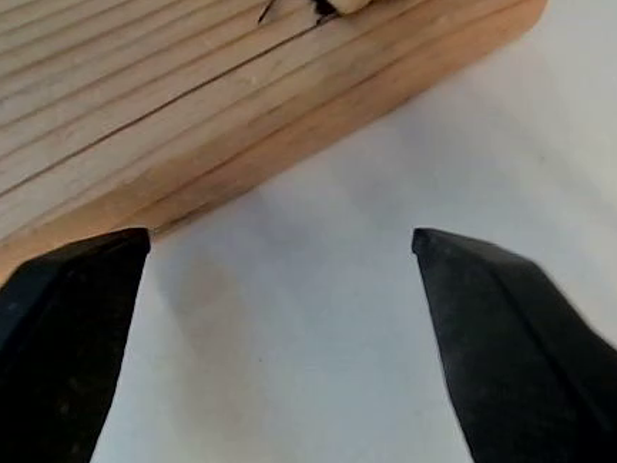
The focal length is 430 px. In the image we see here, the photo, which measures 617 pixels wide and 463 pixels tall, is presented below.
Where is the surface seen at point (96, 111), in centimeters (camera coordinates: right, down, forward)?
(-5.2, -2.9, 10.4)

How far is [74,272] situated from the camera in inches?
2.72

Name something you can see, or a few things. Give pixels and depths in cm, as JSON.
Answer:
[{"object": "board", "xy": [64, 63], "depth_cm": 10.8}]

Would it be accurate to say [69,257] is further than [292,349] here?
No

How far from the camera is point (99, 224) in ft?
0.338

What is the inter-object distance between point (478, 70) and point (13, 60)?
5.50 inches

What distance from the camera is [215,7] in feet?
0.390

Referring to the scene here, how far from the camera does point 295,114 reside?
0.118 meters

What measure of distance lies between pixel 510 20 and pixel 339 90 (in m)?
0.071

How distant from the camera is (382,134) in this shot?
0.138 m

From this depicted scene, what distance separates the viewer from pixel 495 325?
6.9 cm

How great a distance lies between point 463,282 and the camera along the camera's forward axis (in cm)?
7.9

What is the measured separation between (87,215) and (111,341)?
0.108 ft

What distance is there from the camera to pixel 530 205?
12.9 cm

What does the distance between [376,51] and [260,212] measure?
0.057 metres

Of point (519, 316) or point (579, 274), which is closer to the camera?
point (519, 316)

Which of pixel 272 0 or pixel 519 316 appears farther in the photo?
pixel 272 0

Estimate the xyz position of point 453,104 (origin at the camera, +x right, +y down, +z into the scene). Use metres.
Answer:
(0.048, -0.042, 0.142)
